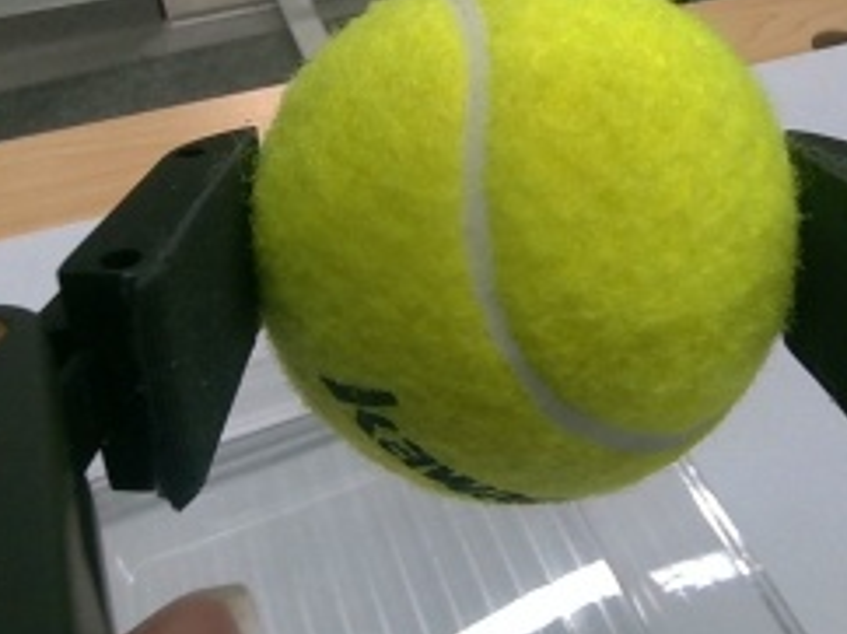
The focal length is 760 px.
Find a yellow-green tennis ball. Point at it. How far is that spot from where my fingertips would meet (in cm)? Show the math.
Where the fingertips would meet: at (502, 216), depth ≈ 10.8 cm
Yellow-green tennis ball: at (526, 218), depth ≈ 8.0 cm
Ahead = object depth - fingertip depth = 8.0 - 10.8 = -2.8 cm
Right of the fingertips ≈ 0.1 cm
Down from the fingertips ≈ 0.1 cm
Total distance = sqrt(ahead^2 + right^2 + down^2) = sqrt((-2.8)^2 + 0.1^2 + 0.1^2) = 2.8 cm
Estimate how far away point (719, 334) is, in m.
0.087
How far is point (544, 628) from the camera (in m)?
0.219
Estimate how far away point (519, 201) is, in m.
0.080
